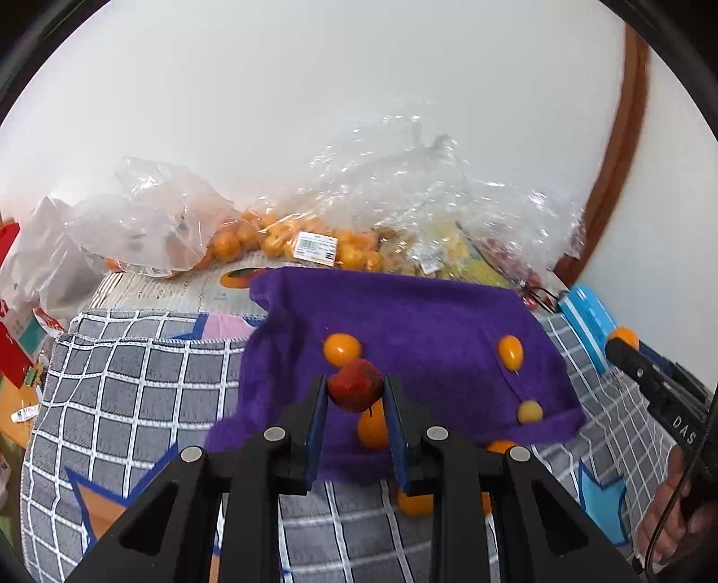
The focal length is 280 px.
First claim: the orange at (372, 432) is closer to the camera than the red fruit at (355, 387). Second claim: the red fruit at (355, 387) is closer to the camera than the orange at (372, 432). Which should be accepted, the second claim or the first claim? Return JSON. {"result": "the second claim"}
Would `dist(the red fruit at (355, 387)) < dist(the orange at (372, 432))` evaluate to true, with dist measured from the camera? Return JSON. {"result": "yes"}
